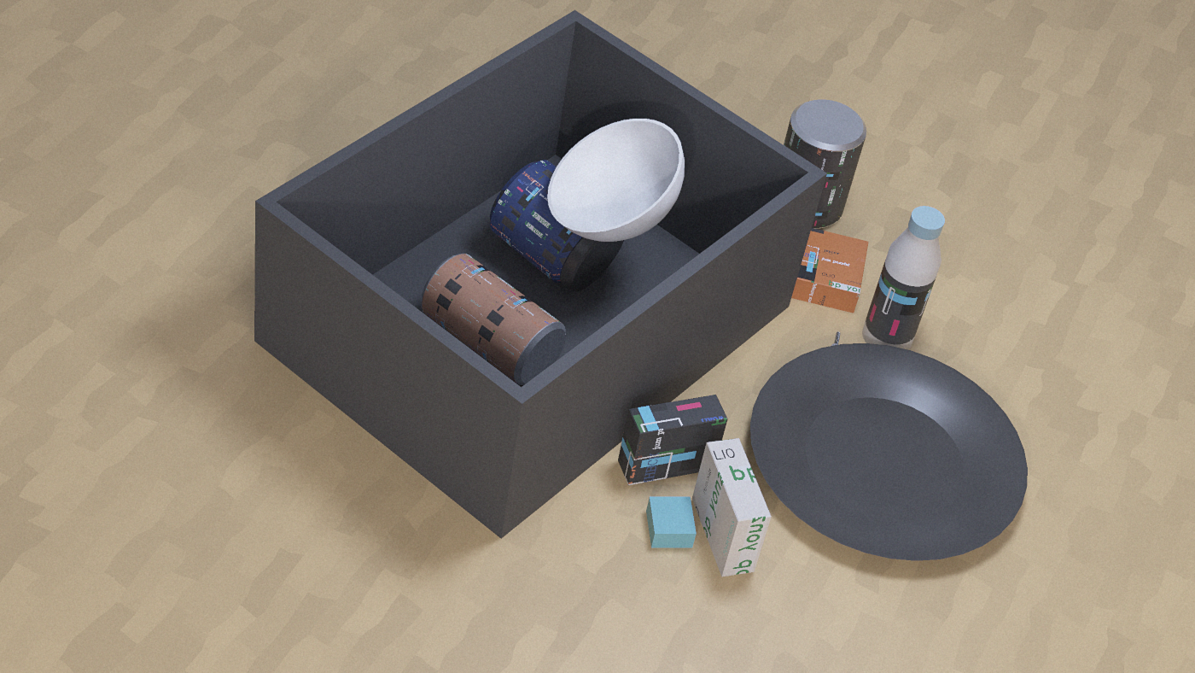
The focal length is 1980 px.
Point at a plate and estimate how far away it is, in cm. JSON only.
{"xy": [888, 452], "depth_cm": 175.4}
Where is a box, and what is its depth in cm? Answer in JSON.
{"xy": [831, 271], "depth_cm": 187.0}
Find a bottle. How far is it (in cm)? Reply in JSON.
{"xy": [906, 281], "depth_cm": 177.4}
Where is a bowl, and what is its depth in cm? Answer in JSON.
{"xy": [618, 180], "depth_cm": 180.6}
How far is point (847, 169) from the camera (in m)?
1.895
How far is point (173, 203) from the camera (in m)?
1.857
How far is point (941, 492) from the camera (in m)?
1.730
